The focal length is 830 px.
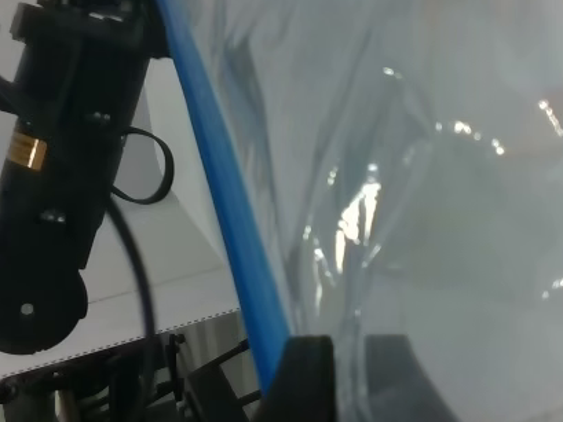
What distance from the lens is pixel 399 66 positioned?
0.333m

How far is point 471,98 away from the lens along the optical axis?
300 mm

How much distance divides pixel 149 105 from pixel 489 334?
614 millimetres

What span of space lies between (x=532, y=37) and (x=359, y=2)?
0.107 meters

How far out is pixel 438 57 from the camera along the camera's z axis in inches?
12.38

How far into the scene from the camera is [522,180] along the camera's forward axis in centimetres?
28.4

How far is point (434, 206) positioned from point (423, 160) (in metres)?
0.019

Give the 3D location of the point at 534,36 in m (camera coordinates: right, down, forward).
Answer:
(0.082, -0.056, 0.264)

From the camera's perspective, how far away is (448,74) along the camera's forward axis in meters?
0.310

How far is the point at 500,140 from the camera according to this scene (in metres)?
0.290

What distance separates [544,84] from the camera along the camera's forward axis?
265 mm

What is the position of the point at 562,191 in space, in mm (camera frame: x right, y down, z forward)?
(92, -6, 268)

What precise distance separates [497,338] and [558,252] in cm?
4.3

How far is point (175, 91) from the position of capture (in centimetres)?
73.6

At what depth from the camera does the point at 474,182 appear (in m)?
0.304

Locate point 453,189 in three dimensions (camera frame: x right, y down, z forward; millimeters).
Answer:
(65, -8, 311)

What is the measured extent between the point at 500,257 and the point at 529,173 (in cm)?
3.4
